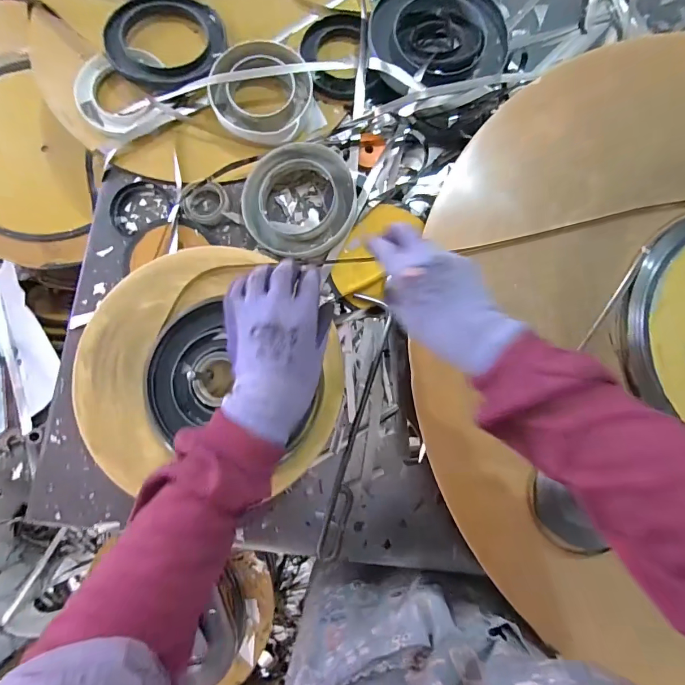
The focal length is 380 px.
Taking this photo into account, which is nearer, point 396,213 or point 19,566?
point 396,213

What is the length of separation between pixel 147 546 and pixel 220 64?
554mm

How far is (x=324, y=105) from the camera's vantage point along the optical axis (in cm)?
52.0

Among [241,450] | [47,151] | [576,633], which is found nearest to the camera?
[241,450]

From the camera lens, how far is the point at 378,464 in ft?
1.576

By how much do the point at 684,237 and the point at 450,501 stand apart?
16.48 inches

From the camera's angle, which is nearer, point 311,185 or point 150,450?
point 150,450

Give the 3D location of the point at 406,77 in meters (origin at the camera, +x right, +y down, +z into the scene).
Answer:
(0.085, -0.350, 0.486)

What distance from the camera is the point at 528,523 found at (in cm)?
42.7

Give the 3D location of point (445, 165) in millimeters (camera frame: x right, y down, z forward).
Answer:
(140, -241, 507)

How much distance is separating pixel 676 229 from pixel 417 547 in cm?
49.8

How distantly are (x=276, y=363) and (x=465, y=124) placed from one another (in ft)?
1.521

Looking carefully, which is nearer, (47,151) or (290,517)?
(290,517)

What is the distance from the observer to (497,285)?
0.451 meters

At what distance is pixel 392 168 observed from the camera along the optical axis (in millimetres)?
513

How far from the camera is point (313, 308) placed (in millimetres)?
325

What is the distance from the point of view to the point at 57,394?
1.580ft

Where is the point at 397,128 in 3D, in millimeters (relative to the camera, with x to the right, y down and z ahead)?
(77, -304, 526)

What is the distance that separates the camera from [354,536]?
0.472m

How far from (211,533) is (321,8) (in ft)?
2.270

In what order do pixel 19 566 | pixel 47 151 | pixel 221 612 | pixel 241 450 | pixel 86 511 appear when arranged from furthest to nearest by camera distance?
pixel 19 566
pixel 221 612
pixel 47 151
pixel 86 511
pixel 241 450

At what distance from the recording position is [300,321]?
0.313m

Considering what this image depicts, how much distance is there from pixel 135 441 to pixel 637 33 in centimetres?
87.4
